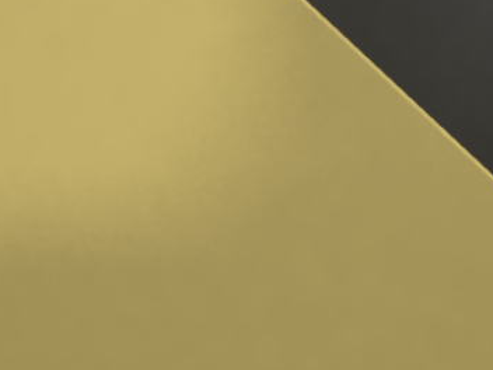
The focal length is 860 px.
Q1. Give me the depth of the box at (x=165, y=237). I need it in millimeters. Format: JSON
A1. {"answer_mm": 161}

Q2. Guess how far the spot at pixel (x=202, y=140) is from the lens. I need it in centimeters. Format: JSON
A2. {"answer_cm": 16.0}

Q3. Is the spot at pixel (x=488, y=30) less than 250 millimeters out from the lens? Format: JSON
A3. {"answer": true}

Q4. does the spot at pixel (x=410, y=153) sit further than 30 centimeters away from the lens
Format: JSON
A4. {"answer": false}

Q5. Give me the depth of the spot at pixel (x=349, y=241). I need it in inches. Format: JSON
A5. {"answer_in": 6.3}

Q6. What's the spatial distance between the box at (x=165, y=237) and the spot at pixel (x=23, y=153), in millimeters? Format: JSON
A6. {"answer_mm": 31}

